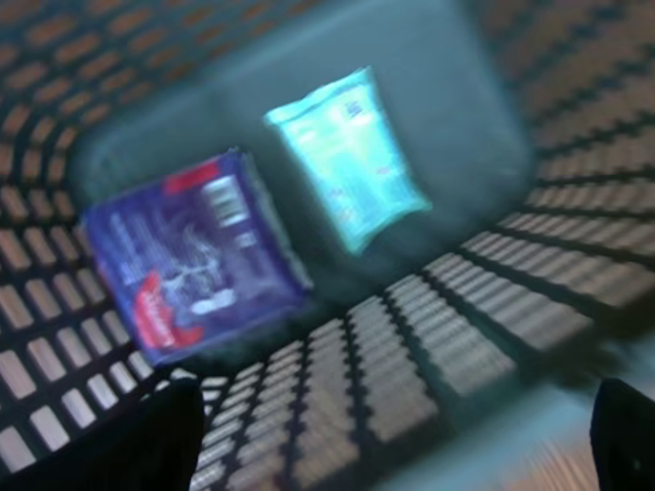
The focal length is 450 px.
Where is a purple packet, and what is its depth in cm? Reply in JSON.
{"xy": [202, 280], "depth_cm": 31.0}
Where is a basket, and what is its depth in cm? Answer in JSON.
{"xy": [605, 120], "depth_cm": 28.8}
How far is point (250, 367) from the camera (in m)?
0.351
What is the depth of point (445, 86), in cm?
37.8
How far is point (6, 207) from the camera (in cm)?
27.1
